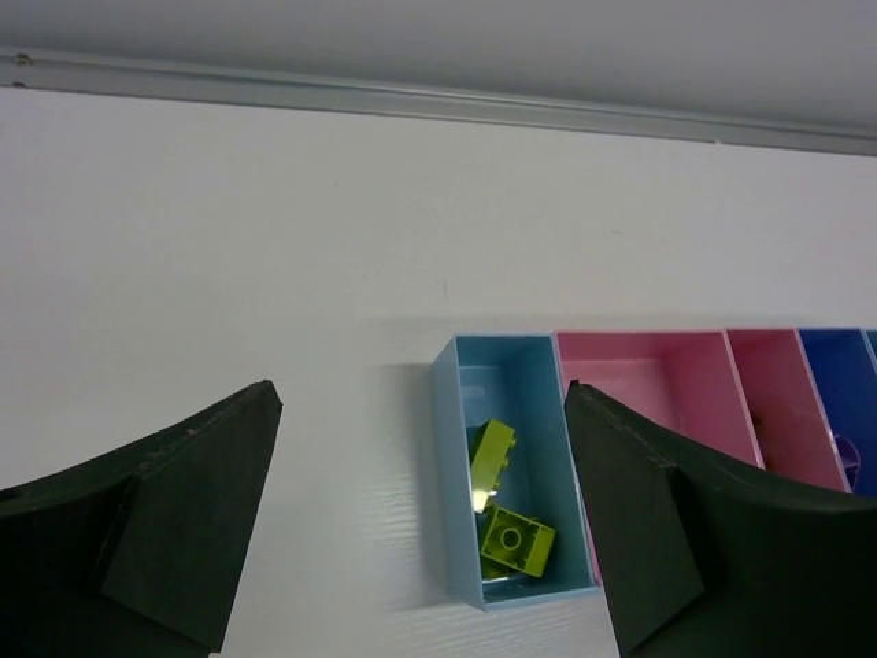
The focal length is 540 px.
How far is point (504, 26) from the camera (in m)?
0.51
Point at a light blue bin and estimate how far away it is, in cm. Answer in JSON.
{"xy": [503, 377], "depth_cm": 42.8}
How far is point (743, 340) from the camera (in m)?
0.46
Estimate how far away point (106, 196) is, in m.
0.40
